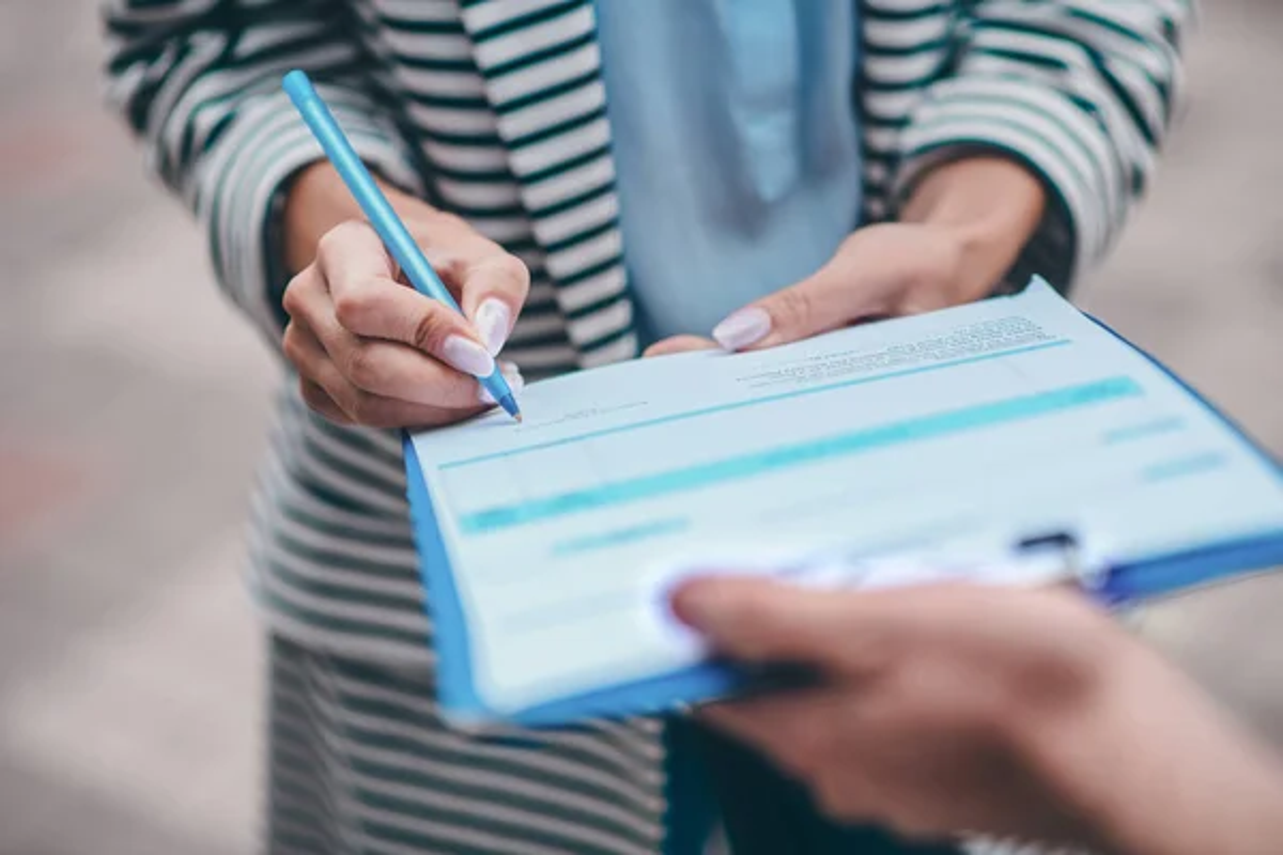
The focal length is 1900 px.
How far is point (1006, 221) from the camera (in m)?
0.70
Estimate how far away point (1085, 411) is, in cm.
56.6
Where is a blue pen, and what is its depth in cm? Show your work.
Position in the image: (381, 212)
Opposite edges: (287, 75), (518, 417)
Apparent span = √((518 − 287)² + (417 − 75)²) = 413 px
Physical span ≈ 13.5 cm
Depth = focal length × physical span ÷ apparent span = 1900 × 13.5 ÷ 413 = 62.1 cm
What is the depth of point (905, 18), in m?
0.70
